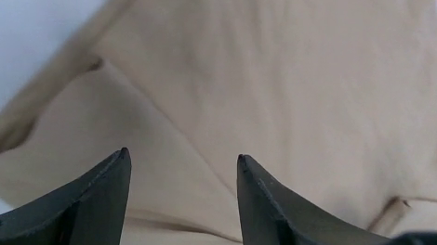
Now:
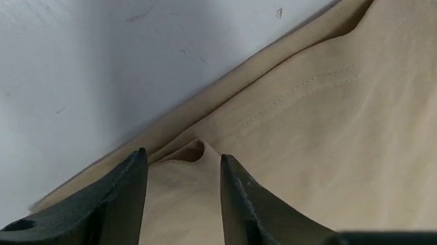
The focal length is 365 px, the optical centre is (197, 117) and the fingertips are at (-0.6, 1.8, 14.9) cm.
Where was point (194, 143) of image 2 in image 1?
[96, 60]
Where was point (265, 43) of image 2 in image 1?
out of view
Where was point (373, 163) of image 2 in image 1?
[241, 69]
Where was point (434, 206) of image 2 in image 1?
[303, 105]
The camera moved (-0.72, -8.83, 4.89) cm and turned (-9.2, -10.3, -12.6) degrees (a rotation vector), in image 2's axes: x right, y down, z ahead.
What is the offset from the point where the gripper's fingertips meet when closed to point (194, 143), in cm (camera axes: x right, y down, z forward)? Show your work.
Match in image 1: (96, 60)
Lens distortion: small
With the camera's turn undone = (96, 60) rotated by (9.2, 10.3, 12.6) degrees = (182, -13)
Disparity in y = -13 − 143 = -156 px
Pixels from centre = -13 − 117 = -130 px
Depth = (focal length × move down − pixels from centre × move ahead) / disparity = (365 × (-8.83) − (-130) × 4.89) / (-156) = (-3222.95 − (-635.7)) / (-156) = -2587.25 / (-156) = 16.6 cm
Right of the camera = (x − centre x) × depth / focal length = (194 − 197) × 16.6 / 365 = -0.1 cm
Down from the camera = (y − centre y) × depth / focal length = (143 − 117) × 16.6 / 365 = 1.2 cm
From the fingertips = (right, down, depth) − fingertips = (-0.1, 1.2, 16.6) − (-0.6, 1.8, 14.9) = (0.5, -0.6, 1.7) cm
Would closing now pinch that exact spot? maybe
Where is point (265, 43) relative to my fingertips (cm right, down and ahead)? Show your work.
Match in image 1: out of view, so can't triangulate
Estimated depth ≈ 14.3 cm
Right of the camera = (x − centre x) × depth / focal length = (265 − 197) × 14.3 / 365 = 2.7 cm
Down from the camera = (y − centre y) × depth / focal length = (43 − 117) × 14.3 / 365 = -2.9 cm
From the fingertips = (right, down, depth) − fingertips = (2.7, -2.9, 14.3) − (-0.6, 1.8, 14.9) = (3.3, -4.7, -0.6) cm
Would closing now pinch that exact spot? no
